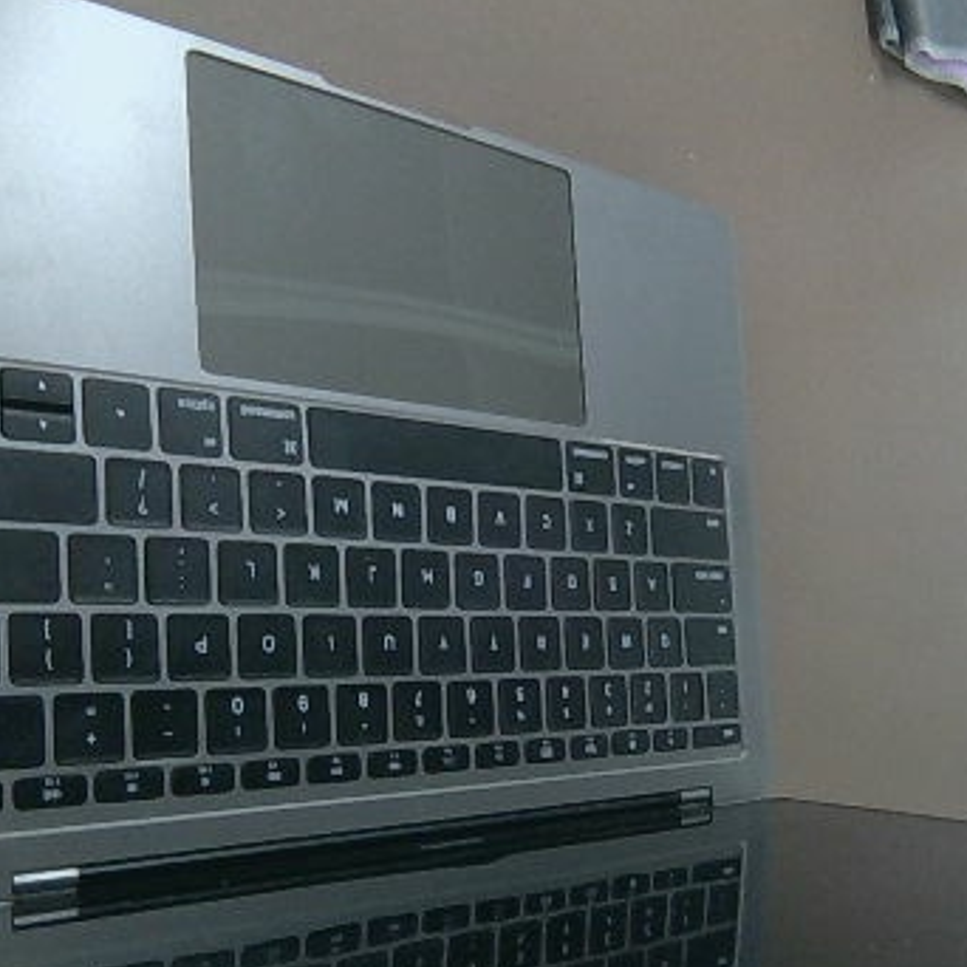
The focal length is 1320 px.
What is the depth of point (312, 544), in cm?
35.1
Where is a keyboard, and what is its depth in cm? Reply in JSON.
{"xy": [185, 592], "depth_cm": 32.5}
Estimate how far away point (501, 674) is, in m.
0.39
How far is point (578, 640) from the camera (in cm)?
41.4
